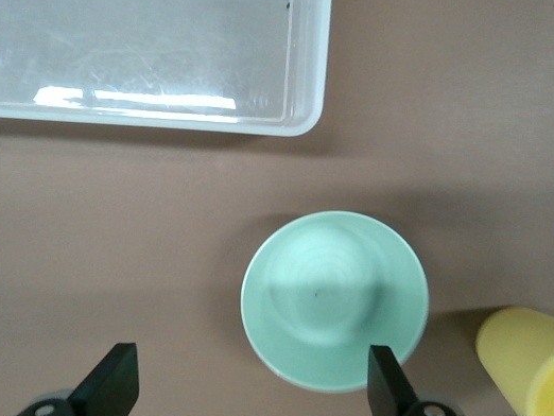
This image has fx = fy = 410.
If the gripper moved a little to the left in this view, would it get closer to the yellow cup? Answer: no
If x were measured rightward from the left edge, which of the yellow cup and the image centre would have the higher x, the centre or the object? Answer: the object
